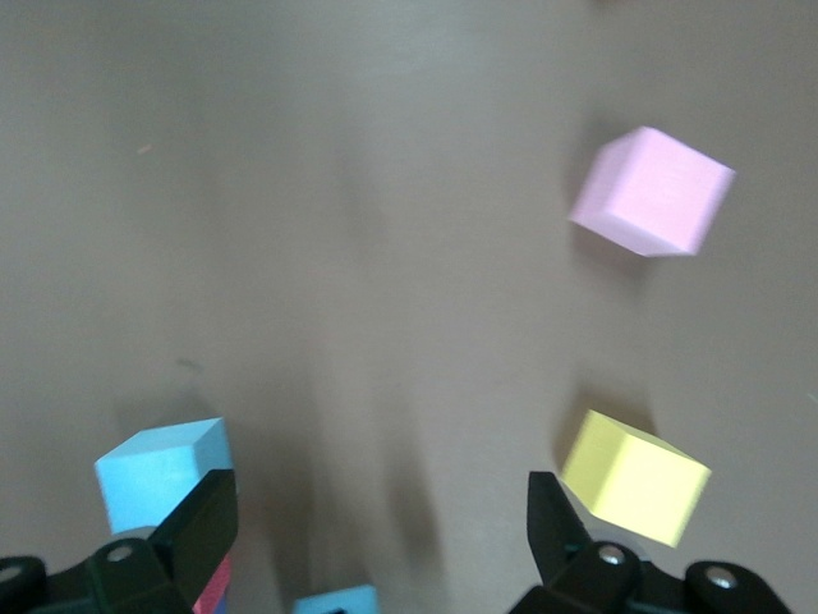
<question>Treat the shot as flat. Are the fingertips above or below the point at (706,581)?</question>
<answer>above</answer>
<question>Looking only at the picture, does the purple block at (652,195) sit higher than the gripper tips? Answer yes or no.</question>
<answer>yes</answer>
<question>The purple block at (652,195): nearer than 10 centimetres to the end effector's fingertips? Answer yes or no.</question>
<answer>no</answer>
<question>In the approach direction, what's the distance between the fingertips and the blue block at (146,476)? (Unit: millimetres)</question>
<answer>130 millimetres</answer>
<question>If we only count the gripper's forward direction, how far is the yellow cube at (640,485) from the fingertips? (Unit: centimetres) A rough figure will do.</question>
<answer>16 centimetres</answer>
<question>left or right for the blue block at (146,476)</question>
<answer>left</answer>
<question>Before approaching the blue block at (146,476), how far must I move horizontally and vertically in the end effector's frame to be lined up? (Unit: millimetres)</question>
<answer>152 millimetres to the left; 49 millimetres down</answer>
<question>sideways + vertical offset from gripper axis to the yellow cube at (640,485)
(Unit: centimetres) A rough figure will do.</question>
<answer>16 centimetres to the right; 7 centimetres down</answer>
